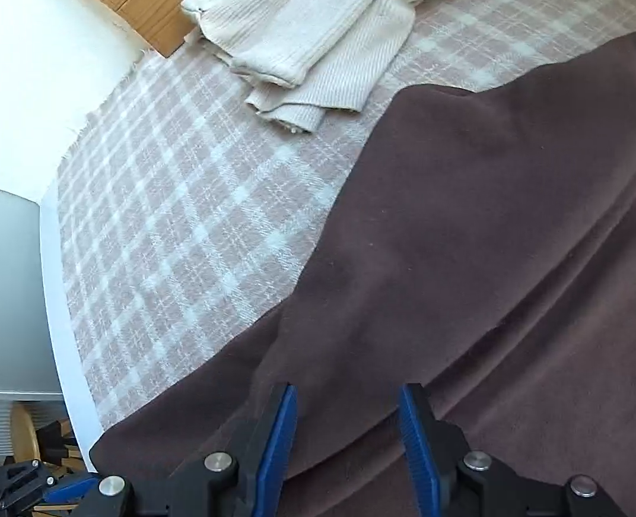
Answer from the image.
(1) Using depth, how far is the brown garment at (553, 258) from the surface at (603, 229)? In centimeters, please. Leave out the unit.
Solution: 3.3
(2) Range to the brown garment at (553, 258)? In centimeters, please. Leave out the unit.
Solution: 13.4
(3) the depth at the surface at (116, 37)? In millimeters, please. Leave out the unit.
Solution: 347
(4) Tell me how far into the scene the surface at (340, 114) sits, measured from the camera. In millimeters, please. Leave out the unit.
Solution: 232
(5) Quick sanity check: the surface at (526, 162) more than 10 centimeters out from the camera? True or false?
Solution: true
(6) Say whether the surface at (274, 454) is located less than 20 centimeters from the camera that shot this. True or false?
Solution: true
